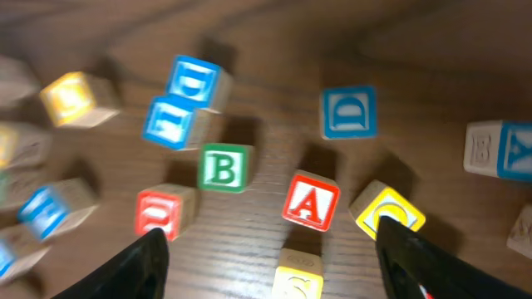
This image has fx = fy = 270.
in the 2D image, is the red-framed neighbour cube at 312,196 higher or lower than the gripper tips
Higher
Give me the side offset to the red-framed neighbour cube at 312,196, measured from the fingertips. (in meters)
Right by 0.030 meters
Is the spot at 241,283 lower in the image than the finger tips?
Yes
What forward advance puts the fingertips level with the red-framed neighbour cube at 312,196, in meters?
Roughly 0.067 meters
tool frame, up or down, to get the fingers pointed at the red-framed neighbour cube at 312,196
Down
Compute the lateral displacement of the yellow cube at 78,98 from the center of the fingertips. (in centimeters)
Left by 13.2 centimeters
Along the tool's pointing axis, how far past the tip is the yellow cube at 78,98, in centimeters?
Roughly 11.5 centimeters
